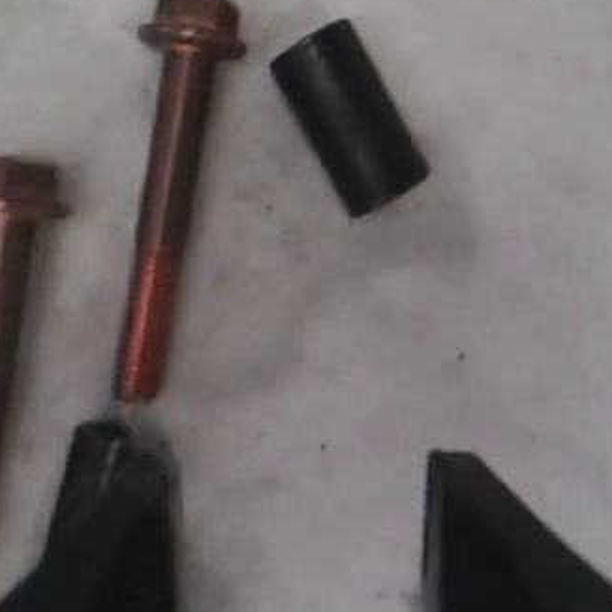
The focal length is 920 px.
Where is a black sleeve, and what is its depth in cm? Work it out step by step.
Position in the image: (348, 115)
Edges: (308, 140), (389, 97)
Span in pixels = sqrt((389 - 308)^2 + (140 - 97)^2) = 92 px
True span: about 1.7 cm
Depth = focal length * true span / span in pixels = 920 * 1.7 / 92 = 17.0 cm
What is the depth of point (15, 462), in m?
0.166
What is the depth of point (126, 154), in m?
0.169
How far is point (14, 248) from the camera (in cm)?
16.1
